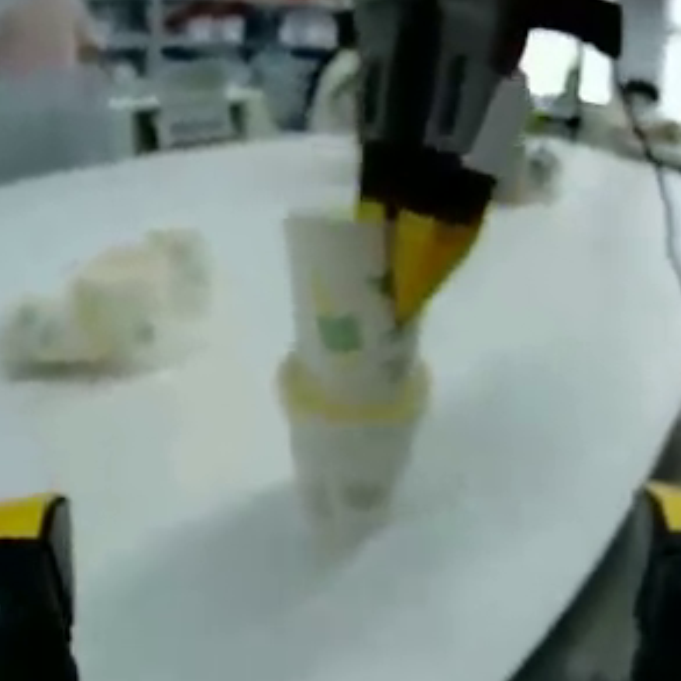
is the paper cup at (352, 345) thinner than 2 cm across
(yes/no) No
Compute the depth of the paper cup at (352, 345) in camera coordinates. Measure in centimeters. About 20.5 cm
